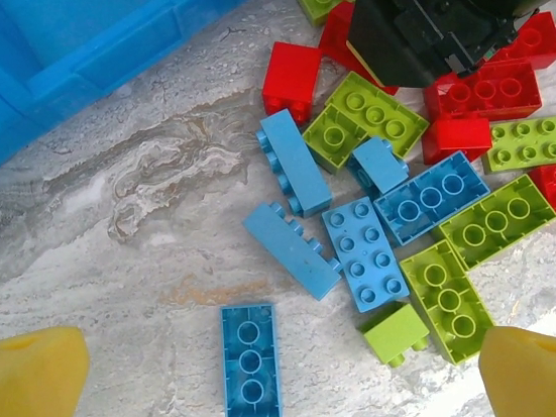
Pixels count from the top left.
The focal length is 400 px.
### Camera-to-surface at (176, 109) range?
Approximately 0.284 m.

### Which is further into the scene, the surface at (400, 0) or the surface at (7, 191)?
The surface at (7, 191).

### How far is it from the surface at (176, 109) over to the lone light blue brick at pixel (250, 362)?
Approximately 0.179 m.

### What is the distance between the camera and the surface at (164, 222)?
Approximately 0.269 m.

### what is distance of the lone light blue brick at pixel (250, 362) to the camera
Approximately 0.230 m.

### Does the camera see the surface at (23, 46) at a greater distance than the surface at (304, 214)?
Yes.

### Need depth of the surface at (532, 233) from the camera.
Approximately 0.253 m.

### Could you tell me how far apart the surface at (23, 46) and the surface at (7, 191) really are?
Approximately 0.105 m.

